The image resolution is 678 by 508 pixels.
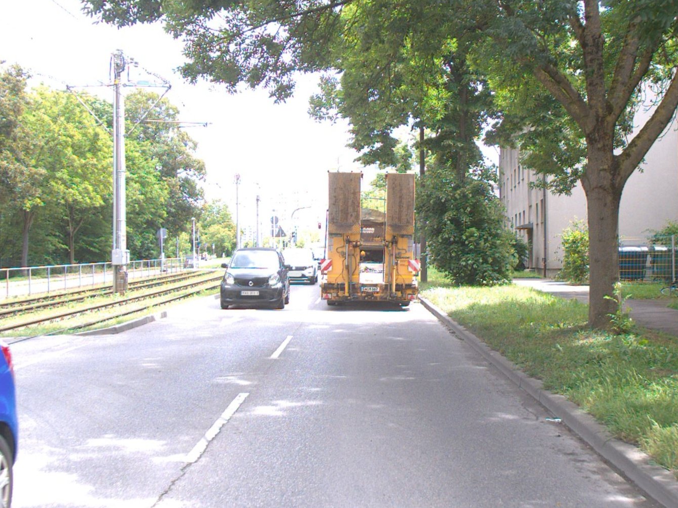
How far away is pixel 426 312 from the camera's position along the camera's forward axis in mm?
20501

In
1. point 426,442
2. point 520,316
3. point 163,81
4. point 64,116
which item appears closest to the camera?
point 426,442

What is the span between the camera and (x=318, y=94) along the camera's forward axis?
17.8 metres

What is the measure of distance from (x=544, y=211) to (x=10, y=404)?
1390 inches

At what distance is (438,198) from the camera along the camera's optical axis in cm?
2914

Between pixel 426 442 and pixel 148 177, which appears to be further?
pixel 148 177

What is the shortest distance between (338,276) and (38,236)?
41.2 meters

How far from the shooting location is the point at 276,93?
47.7ft

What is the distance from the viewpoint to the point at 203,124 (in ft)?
96.2

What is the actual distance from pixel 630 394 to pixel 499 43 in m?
4.86

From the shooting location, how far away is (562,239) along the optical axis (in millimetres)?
37003

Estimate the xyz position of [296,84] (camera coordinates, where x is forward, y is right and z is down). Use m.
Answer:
(14.70, -0.75, -2.90)

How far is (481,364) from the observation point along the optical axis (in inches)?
445

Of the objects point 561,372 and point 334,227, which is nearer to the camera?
point 561,372

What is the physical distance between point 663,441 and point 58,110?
5332 cm

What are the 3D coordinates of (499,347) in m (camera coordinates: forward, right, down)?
(11.89, 2.35, 1.30)

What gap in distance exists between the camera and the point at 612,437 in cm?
629

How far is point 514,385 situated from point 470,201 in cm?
1997

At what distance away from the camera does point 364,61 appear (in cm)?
1735

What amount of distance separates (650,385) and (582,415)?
1.16 metres

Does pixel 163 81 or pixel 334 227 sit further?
pixel 163 81

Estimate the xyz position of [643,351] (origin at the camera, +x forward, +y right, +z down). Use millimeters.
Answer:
(9725, 3678, 1130)

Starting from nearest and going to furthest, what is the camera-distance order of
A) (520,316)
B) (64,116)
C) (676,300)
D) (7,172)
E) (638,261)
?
(520,316) → (676,300) → (638,261) → (7,172) → (64,116)
